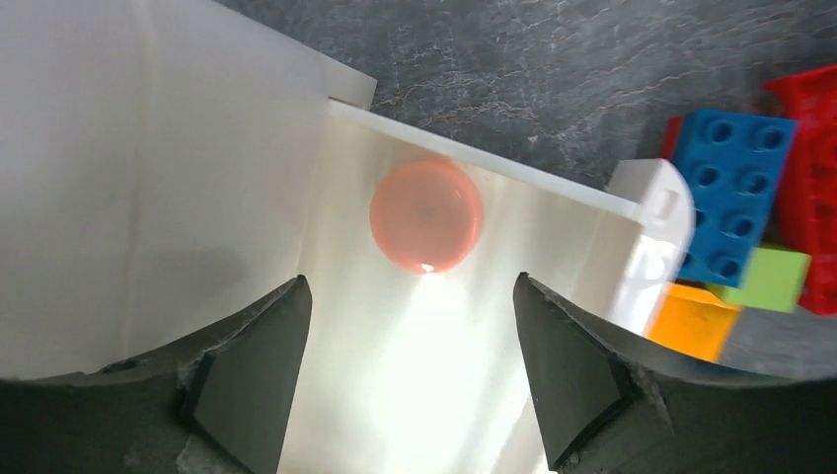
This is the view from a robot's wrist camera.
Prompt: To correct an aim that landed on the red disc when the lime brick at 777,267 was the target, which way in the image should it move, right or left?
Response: right

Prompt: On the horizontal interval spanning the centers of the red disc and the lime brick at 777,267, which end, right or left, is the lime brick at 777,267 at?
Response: right

